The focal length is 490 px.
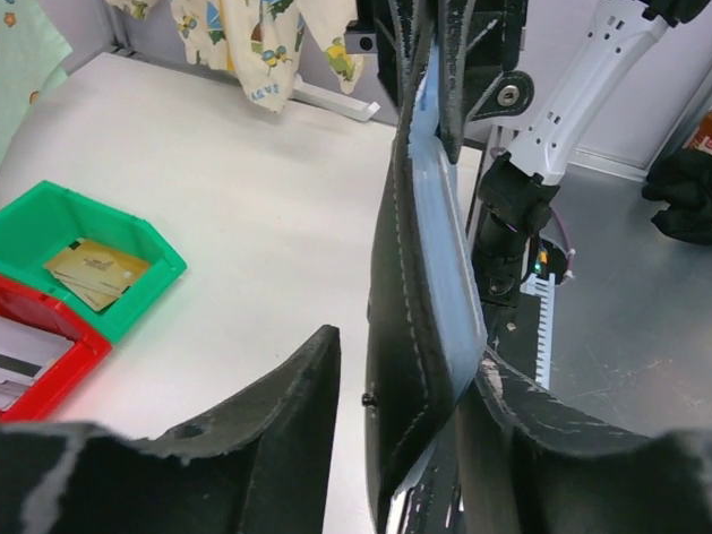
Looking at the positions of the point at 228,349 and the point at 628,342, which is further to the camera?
the point at 628,342

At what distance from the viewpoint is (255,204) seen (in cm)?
69.4

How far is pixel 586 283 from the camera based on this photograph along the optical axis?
0.646 m

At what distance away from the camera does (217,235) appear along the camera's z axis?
0.652m

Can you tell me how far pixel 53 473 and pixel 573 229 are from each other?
0.767 metres

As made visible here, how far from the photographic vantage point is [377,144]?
31.85 inches

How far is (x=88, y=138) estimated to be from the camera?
75.5 cm

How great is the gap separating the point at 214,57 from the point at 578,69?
23.61 inches

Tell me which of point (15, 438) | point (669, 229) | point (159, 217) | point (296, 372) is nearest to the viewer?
point (15, 438)

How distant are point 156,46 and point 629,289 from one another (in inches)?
36.29

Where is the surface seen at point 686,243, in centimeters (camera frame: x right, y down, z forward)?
(51.3, -3.6, 71.3)

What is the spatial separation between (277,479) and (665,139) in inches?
36.08

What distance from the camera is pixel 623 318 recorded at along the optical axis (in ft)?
2.005

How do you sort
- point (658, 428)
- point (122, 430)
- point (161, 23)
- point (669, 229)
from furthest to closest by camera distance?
point (161, 23) → point (669, 229) → point (658, 428) → point (122, 430)

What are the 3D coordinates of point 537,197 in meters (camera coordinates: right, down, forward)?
(0.210, -0.081, 0.550)

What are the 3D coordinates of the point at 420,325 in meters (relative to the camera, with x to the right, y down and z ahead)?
(0.012, 0.011, 0.092)

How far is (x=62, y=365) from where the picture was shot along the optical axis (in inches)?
18.90

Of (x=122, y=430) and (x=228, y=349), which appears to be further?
(x=228, y=349)

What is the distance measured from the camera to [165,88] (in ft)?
2.814

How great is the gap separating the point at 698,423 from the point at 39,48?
948 millimetres

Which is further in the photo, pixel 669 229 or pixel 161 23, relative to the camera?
pixel 161 23

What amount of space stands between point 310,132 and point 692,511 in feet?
2.699

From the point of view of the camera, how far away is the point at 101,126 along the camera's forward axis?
0.779 meters
